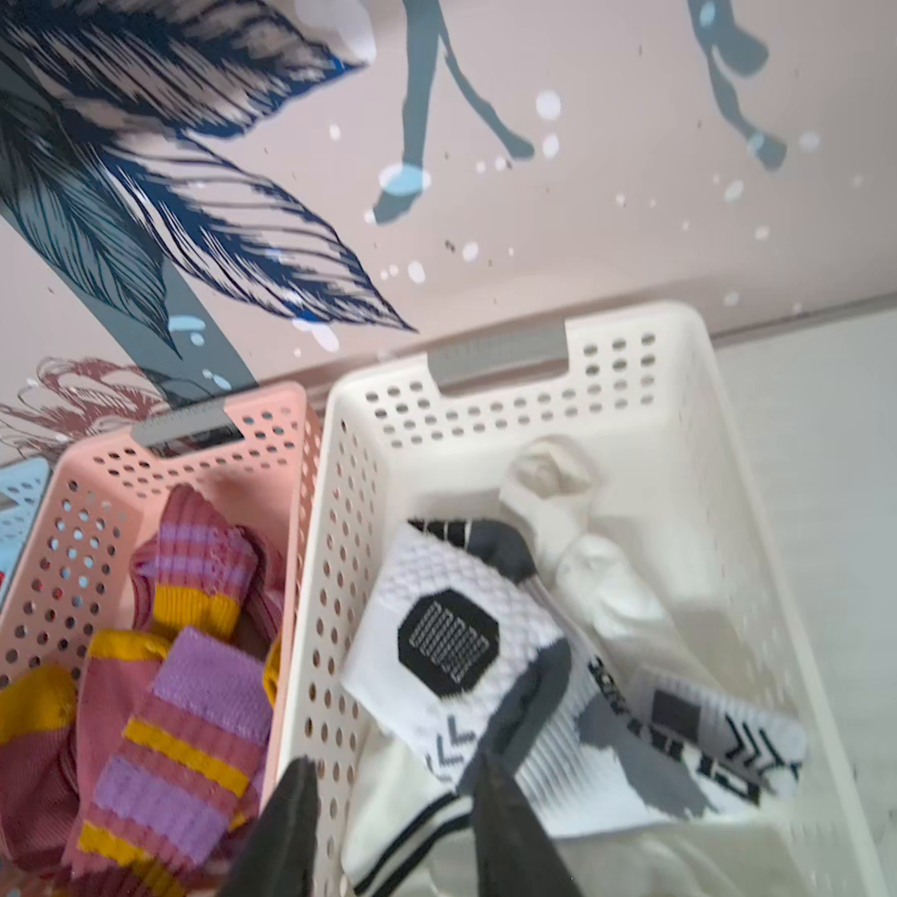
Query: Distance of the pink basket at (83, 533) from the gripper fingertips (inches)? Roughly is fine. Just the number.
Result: 15
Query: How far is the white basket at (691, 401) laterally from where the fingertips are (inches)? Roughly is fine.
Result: right: 6
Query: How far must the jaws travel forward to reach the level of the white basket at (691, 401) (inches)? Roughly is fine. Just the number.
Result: 8
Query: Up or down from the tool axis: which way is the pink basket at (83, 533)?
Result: down
